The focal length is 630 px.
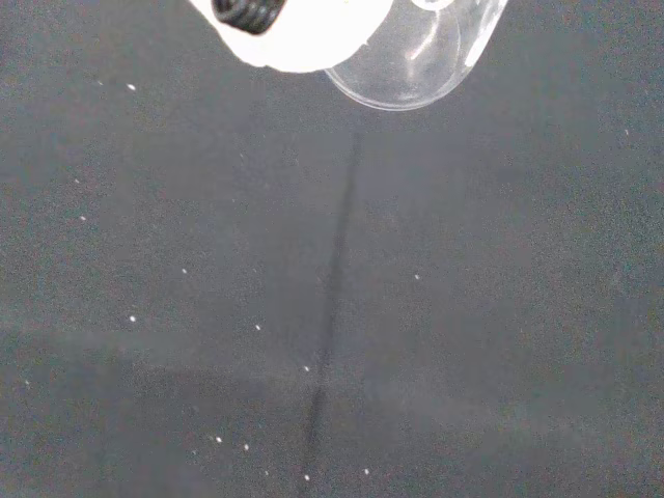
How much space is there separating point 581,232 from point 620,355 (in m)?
0.073

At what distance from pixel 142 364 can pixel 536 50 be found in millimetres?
321

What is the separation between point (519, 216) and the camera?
0.367 m

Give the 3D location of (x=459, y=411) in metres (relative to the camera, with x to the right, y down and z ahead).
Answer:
(0.060, 0.079, 0.310)

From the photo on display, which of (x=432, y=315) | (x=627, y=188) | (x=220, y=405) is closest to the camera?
(x=220, y=405)

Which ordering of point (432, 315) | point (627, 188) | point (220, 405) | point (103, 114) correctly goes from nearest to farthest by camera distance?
point (220, 405)
point (432, 315)
point (103, 114)
point (627, 188)

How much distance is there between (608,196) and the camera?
38.2cm

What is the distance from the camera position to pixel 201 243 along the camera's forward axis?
1.085ft

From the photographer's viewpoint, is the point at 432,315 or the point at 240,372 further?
the point at 432,315

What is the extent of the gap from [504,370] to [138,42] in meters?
0.283

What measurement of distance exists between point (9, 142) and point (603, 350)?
1.093ft

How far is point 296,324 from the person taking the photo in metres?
0.318

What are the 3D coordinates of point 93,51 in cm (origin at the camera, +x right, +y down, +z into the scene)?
(-14.2, -11.7, 37.6)

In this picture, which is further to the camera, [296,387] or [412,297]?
[412,297]

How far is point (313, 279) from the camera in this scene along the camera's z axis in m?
0.330

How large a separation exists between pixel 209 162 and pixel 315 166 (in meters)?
0.060

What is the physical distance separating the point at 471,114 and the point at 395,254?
11.4cm

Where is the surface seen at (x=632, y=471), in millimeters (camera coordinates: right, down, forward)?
(144, 107, 310)

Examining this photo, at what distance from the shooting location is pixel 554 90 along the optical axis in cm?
41.4

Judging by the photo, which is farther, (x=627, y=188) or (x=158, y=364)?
(x=627, y=188)

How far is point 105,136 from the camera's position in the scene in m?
0.351

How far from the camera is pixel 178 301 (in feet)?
1.033

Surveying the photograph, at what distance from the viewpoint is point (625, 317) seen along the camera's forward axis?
34.7cm
